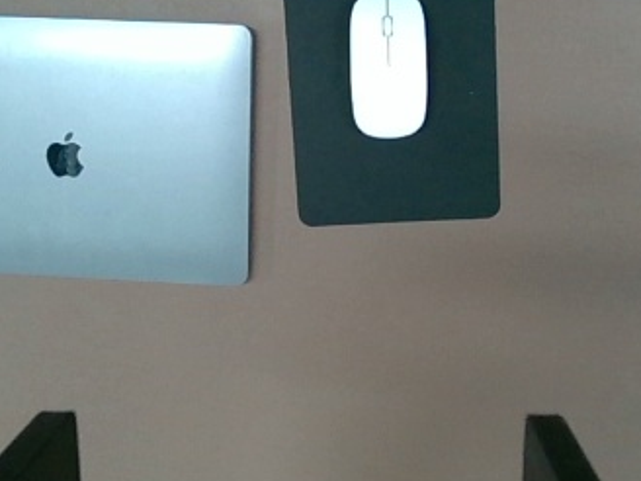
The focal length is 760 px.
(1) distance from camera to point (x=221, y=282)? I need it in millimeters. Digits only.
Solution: 637
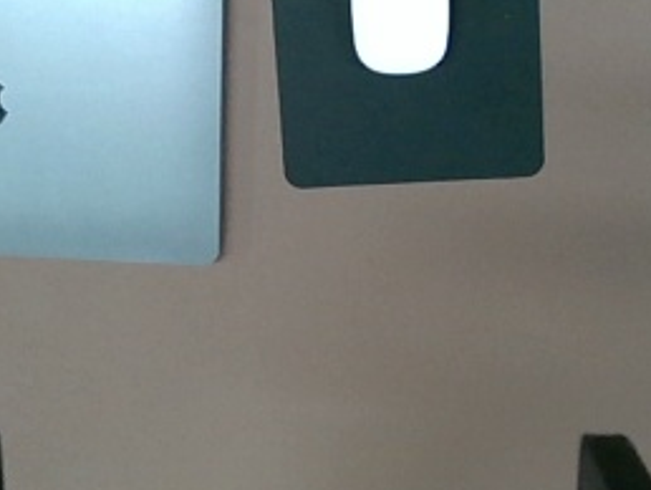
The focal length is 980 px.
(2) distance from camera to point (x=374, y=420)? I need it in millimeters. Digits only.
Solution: 670
